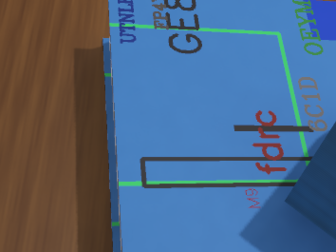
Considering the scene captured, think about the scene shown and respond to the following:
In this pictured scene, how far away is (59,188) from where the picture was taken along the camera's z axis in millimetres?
181

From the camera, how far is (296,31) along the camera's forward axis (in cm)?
19.5

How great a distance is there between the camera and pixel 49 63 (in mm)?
205

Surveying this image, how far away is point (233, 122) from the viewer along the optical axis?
173 millimetres
